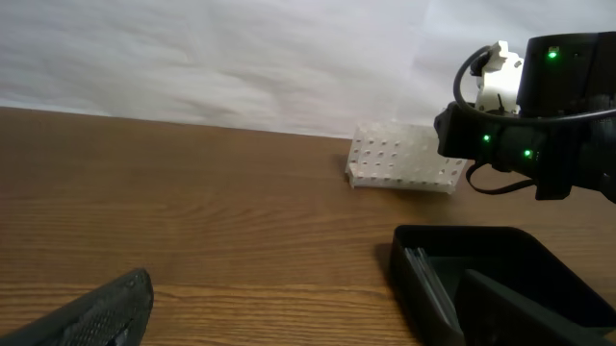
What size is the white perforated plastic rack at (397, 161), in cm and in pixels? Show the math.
Physical span ≈ 18.6 cm
Edges: (349, 153), (464, 160)
Span in pixels = √((464 − 349)² + (160 − 153)²) = 115 px
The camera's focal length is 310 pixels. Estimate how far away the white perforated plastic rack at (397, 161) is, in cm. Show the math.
Distance = focal length × physical span ÷ span in pixels = 310 × 18.6 ÷ 115 = 50.1 cm
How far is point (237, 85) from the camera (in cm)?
59.5
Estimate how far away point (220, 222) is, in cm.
38.4
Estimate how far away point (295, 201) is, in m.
0.447
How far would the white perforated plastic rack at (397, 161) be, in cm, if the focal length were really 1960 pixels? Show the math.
Distance = focal length × physical span ÷ span in pixels = 1960 × 18.6 ÷ 115 = 317.0 cm
